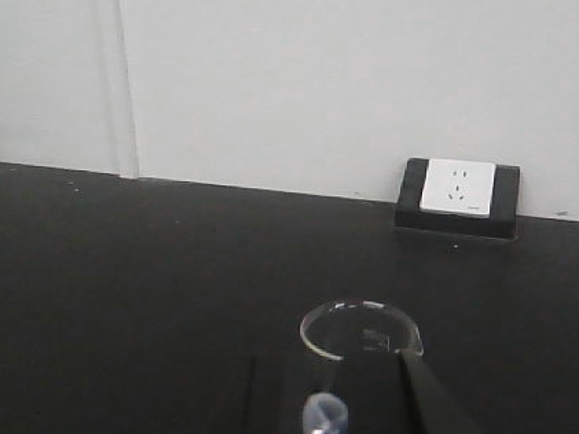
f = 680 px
[request] Distance of the surface at <195, 140> relative to the surface at <402, 367> (cm)? A rough figure will do.
[reply] 93cm
[request] depth of the surface at <541, 18>
Report lengths in cm. A rough figure will do.
[reply] 80cm
[request] The surface at <268, 184> is it farther from camera than the surface at <388, 7>? Write 1 for yes and 0 for no.
[reply] 1
[request] Quick one: depth of the surface at <271, 0> (cm)? A rough figure will do.
[reply] 89cm
[request] Compared to the surface at <402, 367>, how much farther from the lens is the surface at <147, 206> (cm)? A rough figure will do.
[reply] 85cm
[request] How far is the surface at <271, 0> away from the surface at <541, 18> (cm)? A rough figure will do.
[reply] 34cm
[request] The surface at <147, 206> is how far from the surface at <268, 184> (cm)? A rough figure will do.
[reply] 18cm
[request] I need to know: is the surface at <195, 140> over 50cm from the camera? Write 1 for yes and 0 for no.
[reply] 1
